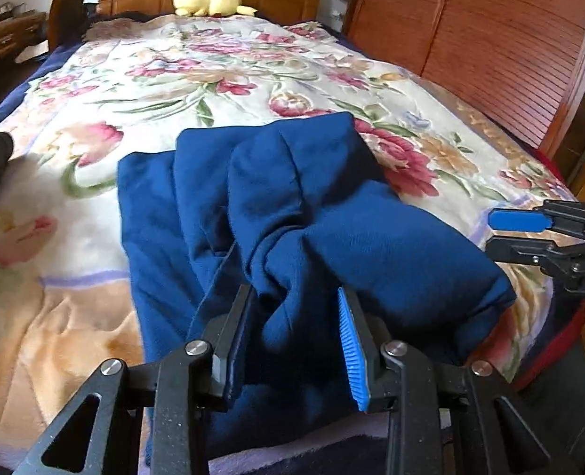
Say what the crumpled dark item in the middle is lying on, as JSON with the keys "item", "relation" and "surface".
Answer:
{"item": "dark navy cloth", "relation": "on", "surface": "floral-patterned fabric"}
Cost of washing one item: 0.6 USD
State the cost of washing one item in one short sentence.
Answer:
Washing one item costs 0.6 USD.
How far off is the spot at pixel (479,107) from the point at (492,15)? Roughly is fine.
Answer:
Around 37 cm
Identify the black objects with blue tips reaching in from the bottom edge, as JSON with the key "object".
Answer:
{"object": "gripper fingers"}
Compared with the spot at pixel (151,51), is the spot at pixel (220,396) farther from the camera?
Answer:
Nope
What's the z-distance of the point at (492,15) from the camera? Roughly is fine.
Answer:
Around 60 cm
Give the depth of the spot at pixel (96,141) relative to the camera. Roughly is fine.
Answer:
Around 31 cm
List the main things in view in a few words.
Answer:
Navy cloth, floral fabric, black gripper parts, brown wood
